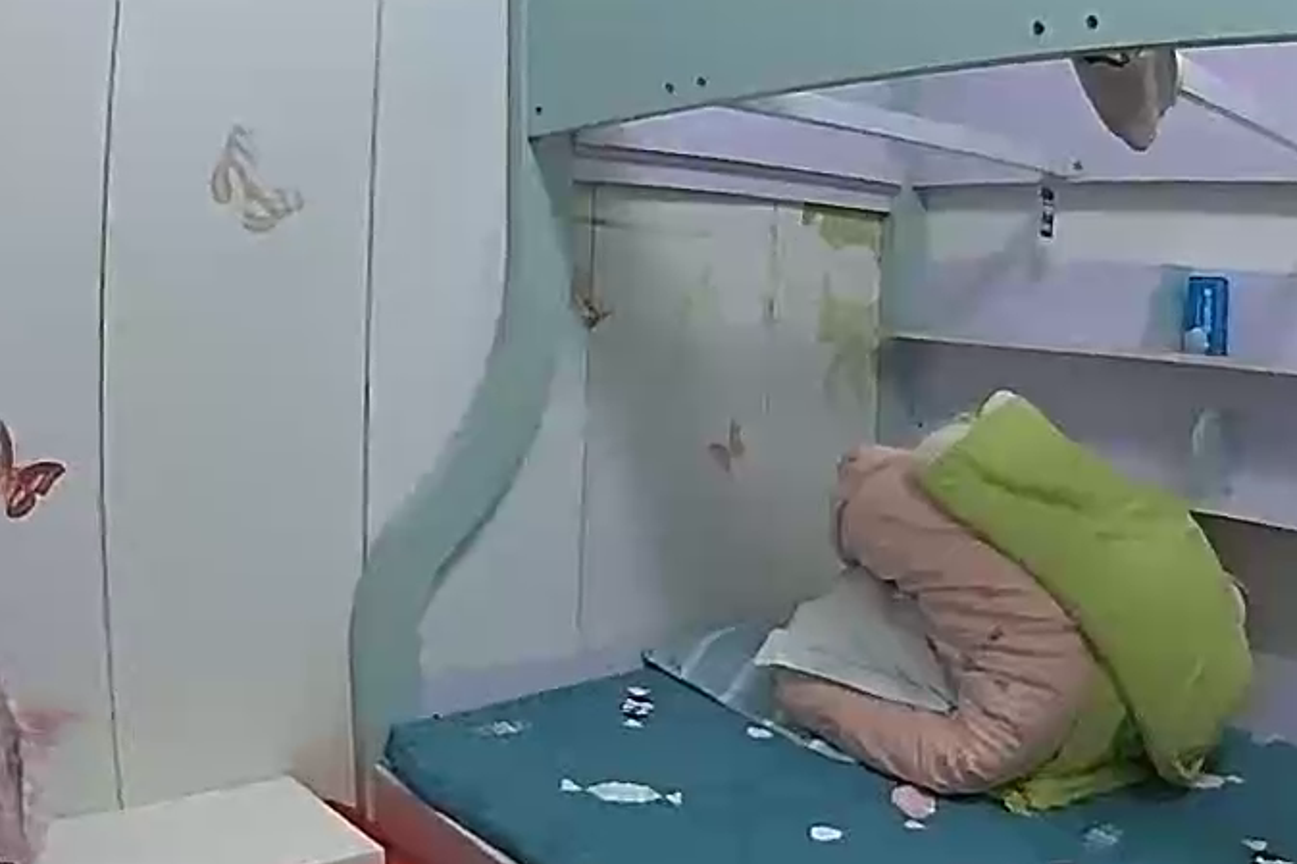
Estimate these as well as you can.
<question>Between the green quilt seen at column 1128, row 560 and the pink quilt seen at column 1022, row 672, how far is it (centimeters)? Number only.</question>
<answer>23.1</answer>
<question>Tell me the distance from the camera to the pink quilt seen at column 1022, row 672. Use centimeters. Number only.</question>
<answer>148.9</answer>
